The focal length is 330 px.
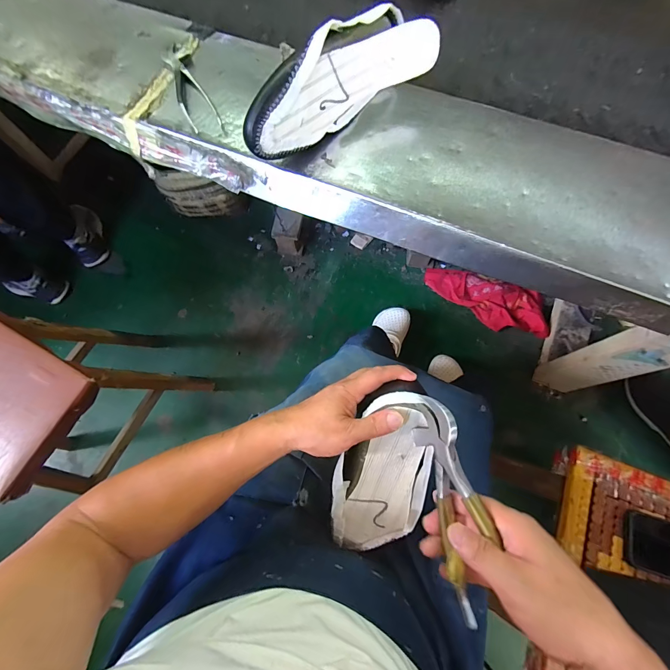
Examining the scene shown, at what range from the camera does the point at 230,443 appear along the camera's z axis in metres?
0.337

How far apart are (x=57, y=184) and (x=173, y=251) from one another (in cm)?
47.6

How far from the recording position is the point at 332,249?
4.041ft

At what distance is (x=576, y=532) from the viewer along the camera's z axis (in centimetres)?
51.7

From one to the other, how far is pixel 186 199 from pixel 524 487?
1321 millimetres

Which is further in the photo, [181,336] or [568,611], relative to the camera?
[181,336]

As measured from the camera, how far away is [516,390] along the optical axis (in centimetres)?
108.0

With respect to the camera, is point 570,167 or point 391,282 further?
point 391,282

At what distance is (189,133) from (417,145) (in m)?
0.340

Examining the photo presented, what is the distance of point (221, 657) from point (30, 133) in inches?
67.55

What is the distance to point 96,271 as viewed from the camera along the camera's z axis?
122.3 cm

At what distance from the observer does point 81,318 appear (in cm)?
124.2

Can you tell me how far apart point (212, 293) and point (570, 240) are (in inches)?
45.65

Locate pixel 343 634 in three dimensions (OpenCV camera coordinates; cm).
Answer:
(0.7, 25.4, 27.8)

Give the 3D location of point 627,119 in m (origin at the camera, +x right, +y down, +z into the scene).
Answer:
(0.460, -0.339, 0.515)

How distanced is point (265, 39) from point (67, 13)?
351 millimetres

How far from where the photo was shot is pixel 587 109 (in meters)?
0.522

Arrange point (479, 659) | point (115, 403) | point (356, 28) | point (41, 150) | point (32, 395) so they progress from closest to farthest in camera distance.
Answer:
point (479, 659) < point (356, 28) < point (32, 395) < point (115, 403) < point (41, 150)

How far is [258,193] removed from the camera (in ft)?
1.615

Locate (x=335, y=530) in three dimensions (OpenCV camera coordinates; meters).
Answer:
(0.000, 0.255, 0.427)

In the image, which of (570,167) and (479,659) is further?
(570,167)

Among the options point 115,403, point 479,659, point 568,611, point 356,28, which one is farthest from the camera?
point 115,403

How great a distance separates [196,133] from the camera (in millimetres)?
495
